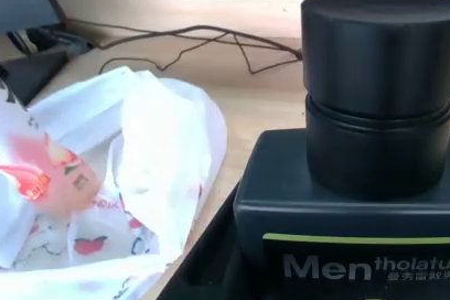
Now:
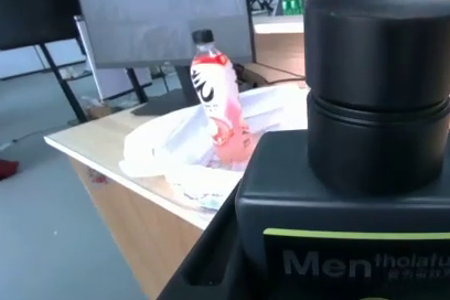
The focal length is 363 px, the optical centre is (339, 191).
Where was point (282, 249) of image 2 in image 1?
on the gripper
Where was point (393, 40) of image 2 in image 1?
on the gripper
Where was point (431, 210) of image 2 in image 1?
on the gripper
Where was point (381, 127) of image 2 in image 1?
on the gripper
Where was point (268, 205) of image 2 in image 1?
moved
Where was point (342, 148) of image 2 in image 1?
on the gripper
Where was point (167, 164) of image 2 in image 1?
out of view
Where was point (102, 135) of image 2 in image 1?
out of view
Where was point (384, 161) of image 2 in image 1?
on the gripper
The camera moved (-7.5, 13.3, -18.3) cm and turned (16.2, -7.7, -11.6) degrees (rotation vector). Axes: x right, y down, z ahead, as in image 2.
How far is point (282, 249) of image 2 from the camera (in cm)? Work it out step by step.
In image 1: it moves with the camera, so can't triangulate
Estimated depth ~ 8.6 cm
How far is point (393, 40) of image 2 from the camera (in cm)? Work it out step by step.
In image 1: it moves with the camera, so can't triangulate
Estimated depth ~ 6.6 cm
